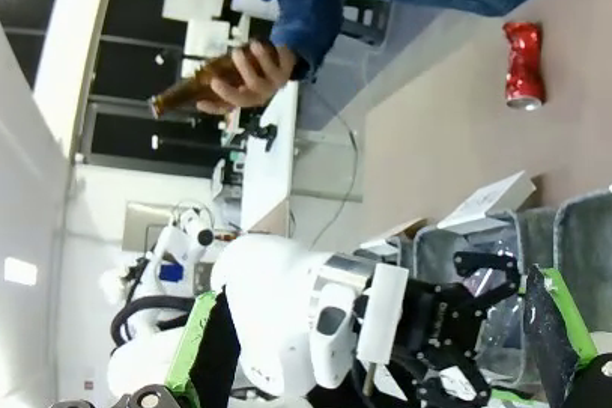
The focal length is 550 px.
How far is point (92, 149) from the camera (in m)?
5.754
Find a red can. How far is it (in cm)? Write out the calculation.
Position in the image: (524, 65)
Endpoints: (523, 22), (525, 108)
Apparent size = √((525 − 523)² + (108 − 22)²) = 86 px
Actual size ≈ 12.7 cm
Distance = focal length × actual size / apparent size = 550 × 12.7 / 86 = 81.2 cm
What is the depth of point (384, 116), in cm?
131.6
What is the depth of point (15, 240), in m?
3.719
